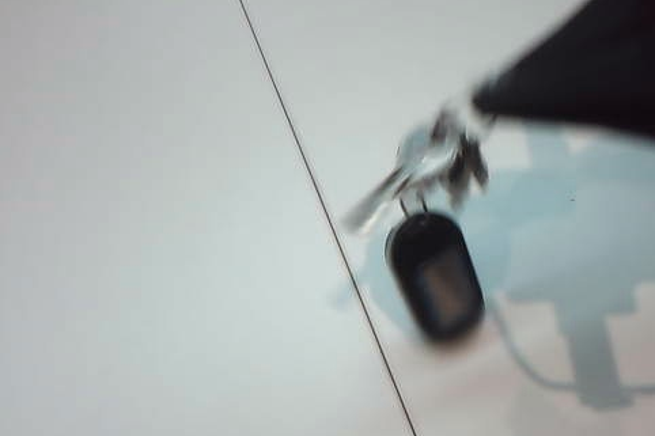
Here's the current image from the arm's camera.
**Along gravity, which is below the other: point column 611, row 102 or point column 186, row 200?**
point column 186, row 200

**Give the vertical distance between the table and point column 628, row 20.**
5.7 inches

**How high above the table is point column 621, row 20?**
5.6 inches

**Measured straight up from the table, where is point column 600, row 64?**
5.3 inches

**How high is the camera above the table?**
10.7 inches

